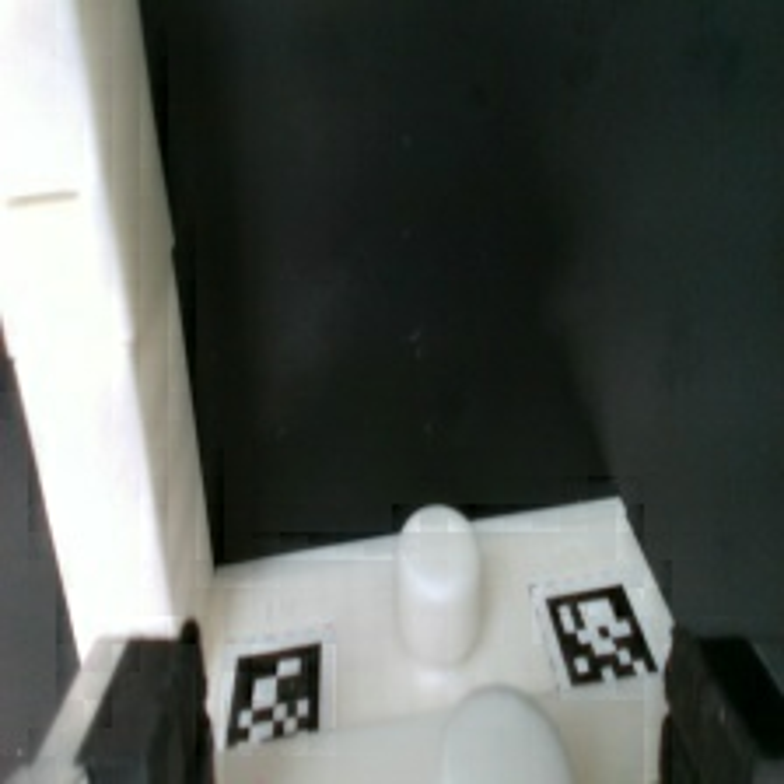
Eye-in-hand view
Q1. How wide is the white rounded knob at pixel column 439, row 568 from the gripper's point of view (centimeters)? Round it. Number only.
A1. 2

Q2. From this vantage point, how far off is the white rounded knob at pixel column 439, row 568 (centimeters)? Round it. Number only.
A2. 13

